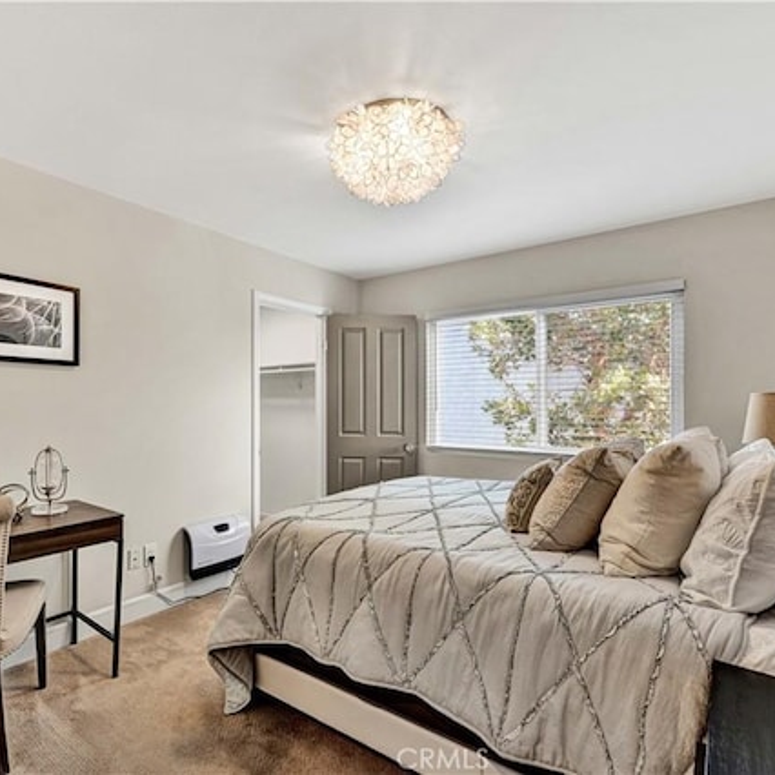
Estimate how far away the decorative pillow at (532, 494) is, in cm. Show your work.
Endpoints: (549, 457), (511, 532)
Physical size ≈ 33.7 cm
Size in the image = sqrt((549 - 511)^2 + (532 - 457)^2) = 84 px
Focal length ≈ 510 px
Distance = focal length * physical size / size in the image = 510 * 33.7 / 84 = 204.6 cm
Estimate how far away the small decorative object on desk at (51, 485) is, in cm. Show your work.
Endpoints: (49, 446), (49, 516)
Physical size ≈ 34.6 cm
Size in the image = 516 - 446 = 70 px
Distance = focal length * physical size / size in the image = 510 * 34.6 / 70 = 252.1 cm
